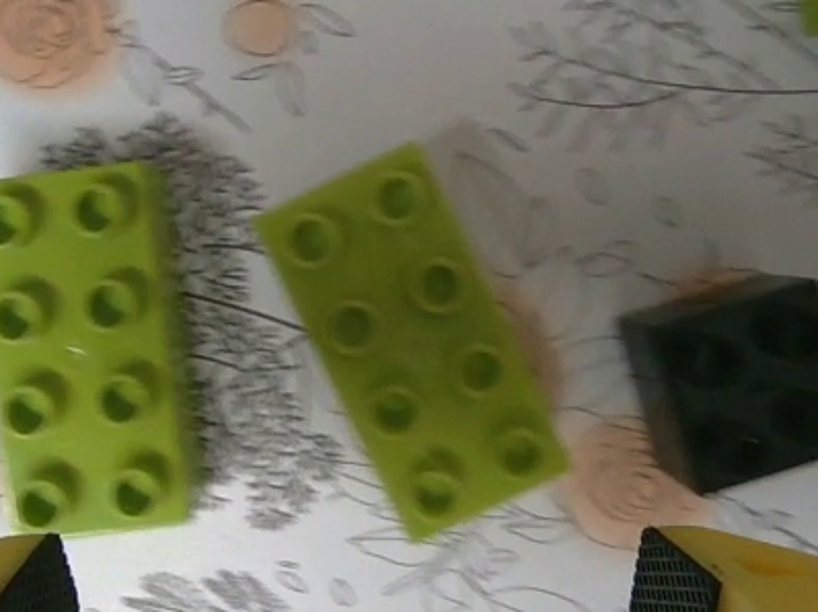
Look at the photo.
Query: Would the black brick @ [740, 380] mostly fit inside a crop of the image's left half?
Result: No.
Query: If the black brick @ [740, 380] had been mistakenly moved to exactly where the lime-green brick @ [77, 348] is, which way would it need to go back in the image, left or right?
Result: Right.
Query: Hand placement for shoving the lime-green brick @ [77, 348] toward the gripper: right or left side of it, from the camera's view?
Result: Left.
